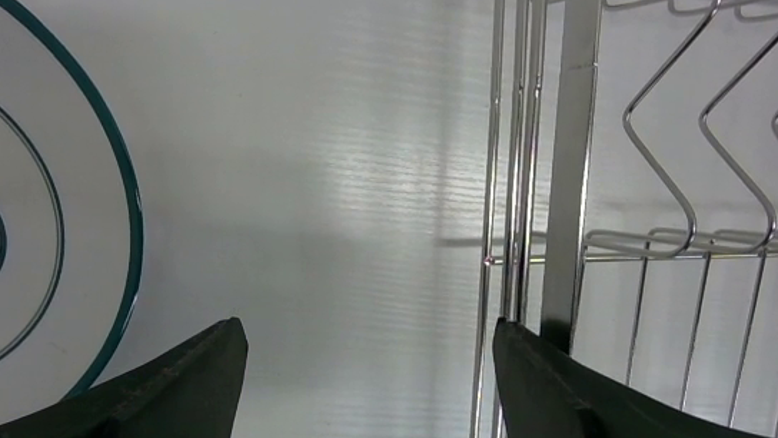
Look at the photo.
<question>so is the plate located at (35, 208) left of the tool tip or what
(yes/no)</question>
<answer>Yes</answer>
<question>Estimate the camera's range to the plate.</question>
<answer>Looks like 0.196m.</answer>
